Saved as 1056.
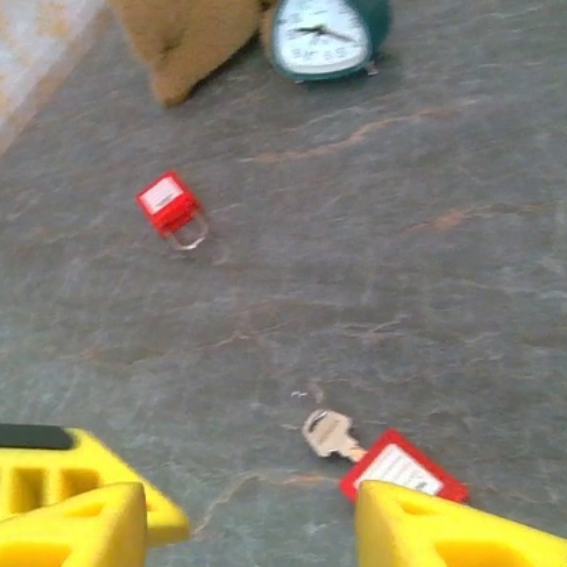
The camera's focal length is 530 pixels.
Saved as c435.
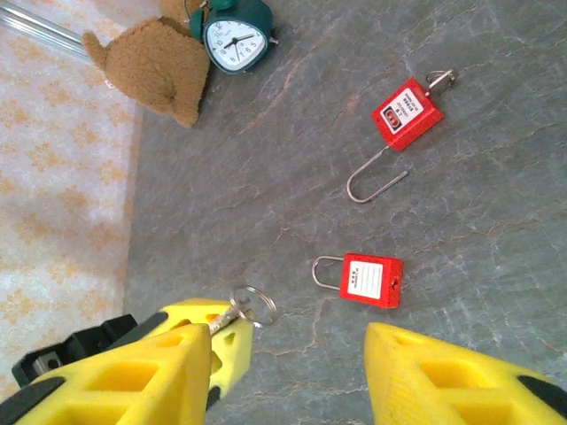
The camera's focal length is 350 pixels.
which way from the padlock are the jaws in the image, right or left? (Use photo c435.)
Left

